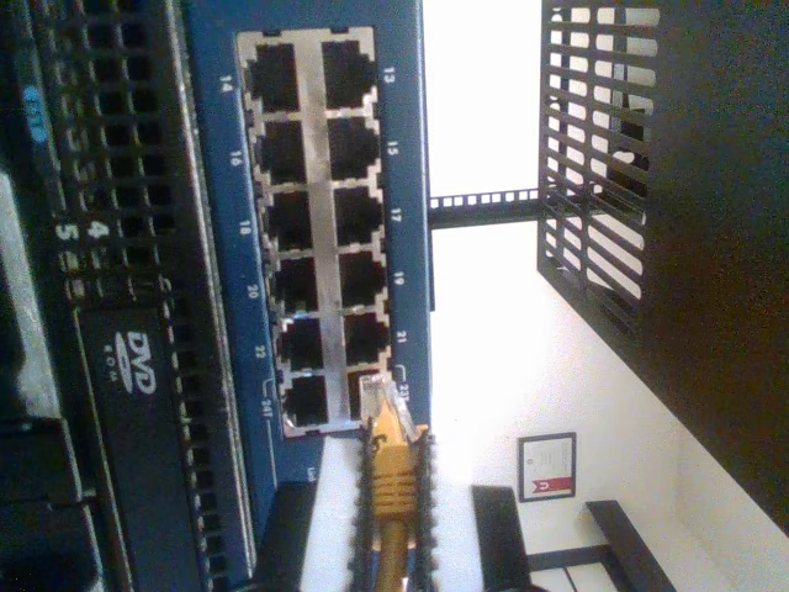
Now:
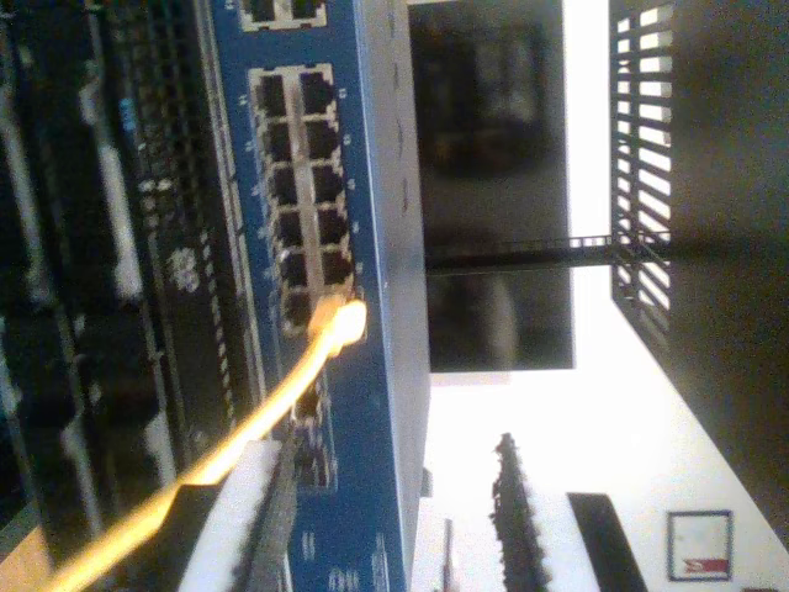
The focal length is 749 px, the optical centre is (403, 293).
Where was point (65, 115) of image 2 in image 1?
out of view
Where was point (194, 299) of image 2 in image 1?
[147, 403]
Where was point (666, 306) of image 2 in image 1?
[634, 293]
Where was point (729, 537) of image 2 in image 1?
[573, 456]
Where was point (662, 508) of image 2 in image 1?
[514, 436]
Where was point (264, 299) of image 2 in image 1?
[255, 386]
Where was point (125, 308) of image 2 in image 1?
[33, 431]
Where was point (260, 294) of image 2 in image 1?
[249, 378]
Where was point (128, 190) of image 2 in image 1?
[32, 241]
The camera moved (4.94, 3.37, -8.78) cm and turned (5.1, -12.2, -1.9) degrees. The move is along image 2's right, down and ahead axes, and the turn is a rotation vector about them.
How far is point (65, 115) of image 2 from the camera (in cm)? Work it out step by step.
In image 1: out of view, so can't triangulate
Depth ≈ 22.9 cm
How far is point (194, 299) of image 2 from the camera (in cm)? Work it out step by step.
In image 1: (147, 403)
Lens distortion: small
With the camera's turn undone = (147, 403) rotated by (-5.1, 12.2, 1.9) degrees = (308, 460)
Shift in y = 460 − 299 = 161 px
Pixels from centre = 460 − 293 = 167 px
Depth = (focal length × move down − pixels from centre × move ahead) ÷ shift = (749 × 3.37 − 167 × (-8.78)) ÷ 161 = (2524.13 − (-1466.26)) ÷ 161 = 3990.39 ÷ 161 = 24.8 cm
